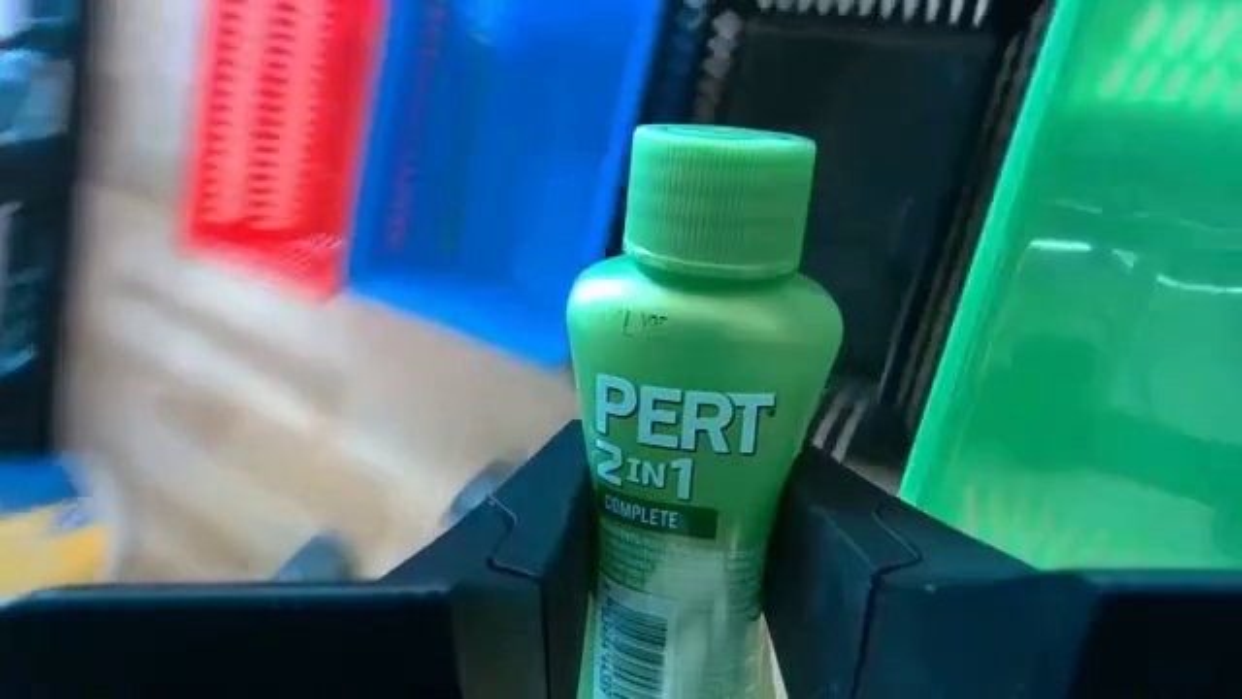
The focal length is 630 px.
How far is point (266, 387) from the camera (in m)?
0.355
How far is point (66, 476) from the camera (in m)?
0.419
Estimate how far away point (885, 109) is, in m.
0.203
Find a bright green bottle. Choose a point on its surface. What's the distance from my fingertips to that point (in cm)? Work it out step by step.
Where the fingertips would meet: pixel (681, 457), depth ≈ 10.9 cm
Bright green bottle: pixel (705, 329), depth ≈ 6.8 cm
Ahead = object depth - fingertip depth = 6.8 - 10.9 = -4.1 cm
Right of the fingertips ≈ -0.1 cm
Down from the fingertips ≈ -2.1 cm
Total distance = sqrt(ahead^2 + right^2 + down^2) = sqrt((-4.1)^2 + (-0.1)^2 + (-2.1)^2) = 4.6 cm
